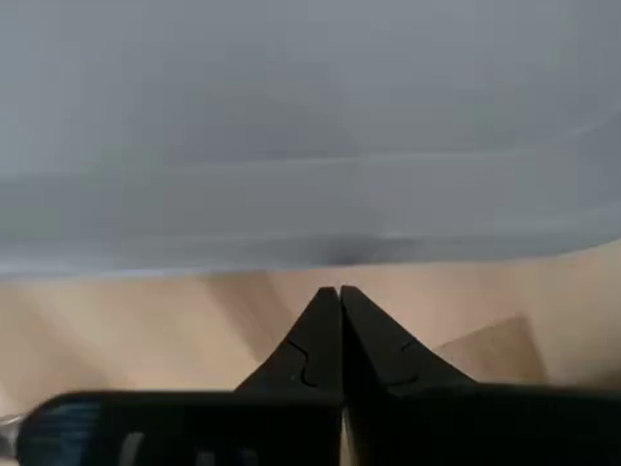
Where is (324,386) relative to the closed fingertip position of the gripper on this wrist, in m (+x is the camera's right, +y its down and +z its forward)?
(-0.004, 0.002, -0.050)

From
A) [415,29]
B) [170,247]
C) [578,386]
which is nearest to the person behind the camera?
[415,29]

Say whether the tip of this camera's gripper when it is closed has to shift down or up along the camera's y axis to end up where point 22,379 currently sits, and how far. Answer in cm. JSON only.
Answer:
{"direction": "down", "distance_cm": 3.1}

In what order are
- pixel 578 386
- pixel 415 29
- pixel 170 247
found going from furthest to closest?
pixel 578 386
pixel 170 247
pixel 415 29

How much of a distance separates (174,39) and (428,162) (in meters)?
0.075

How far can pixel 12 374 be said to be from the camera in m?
0.141

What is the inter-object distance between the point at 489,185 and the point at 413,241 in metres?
0.026

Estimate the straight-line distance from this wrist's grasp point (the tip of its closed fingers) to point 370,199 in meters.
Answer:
0.034

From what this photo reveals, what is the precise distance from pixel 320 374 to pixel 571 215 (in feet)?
0.324

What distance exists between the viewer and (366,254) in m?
0.125

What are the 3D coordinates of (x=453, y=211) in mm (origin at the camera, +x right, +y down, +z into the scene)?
(41, -6, 124)

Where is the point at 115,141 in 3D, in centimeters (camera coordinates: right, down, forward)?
(-5.4, -2.5, 11.4)

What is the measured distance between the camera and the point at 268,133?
11.4cm

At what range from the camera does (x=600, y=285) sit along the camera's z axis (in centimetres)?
13.1

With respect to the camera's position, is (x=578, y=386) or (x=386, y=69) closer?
(x=386, y=69)

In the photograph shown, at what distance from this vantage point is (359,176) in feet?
0.394

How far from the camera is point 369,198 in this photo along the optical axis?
0.122 meters

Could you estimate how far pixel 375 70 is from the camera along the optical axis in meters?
0.109

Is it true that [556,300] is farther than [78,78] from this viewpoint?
Yes

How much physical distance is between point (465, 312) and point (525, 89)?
6.6 cm

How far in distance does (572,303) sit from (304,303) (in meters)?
0.083

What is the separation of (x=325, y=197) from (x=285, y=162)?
1.5 cm

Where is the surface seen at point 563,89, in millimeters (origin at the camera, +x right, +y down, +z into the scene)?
(65, -37, 112)

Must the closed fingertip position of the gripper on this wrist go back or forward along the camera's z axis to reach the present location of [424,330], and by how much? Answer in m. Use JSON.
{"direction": "forward", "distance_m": 0.027}

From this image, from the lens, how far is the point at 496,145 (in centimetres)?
11.9

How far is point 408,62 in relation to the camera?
108 mm

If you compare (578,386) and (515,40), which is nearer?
(515,40)
